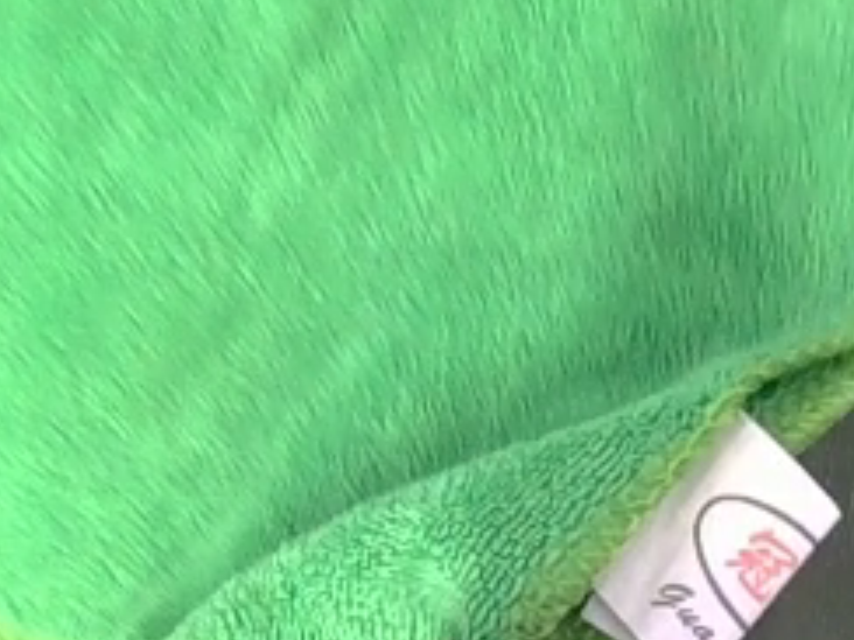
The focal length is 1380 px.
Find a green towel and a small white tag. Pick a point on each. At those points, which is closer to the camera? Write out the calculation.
Green towel: at (127, 201), depth ≈ 18.0 cm
Small white tag: at (733, 533), depth ≈ 14.5 cm
Comparison: 14.5 < 18.0
Closer to the camera: small white tag
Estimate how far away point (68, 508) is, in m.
0.190
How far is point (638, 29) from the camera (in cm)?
16.1
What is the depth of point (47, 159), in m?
0.181
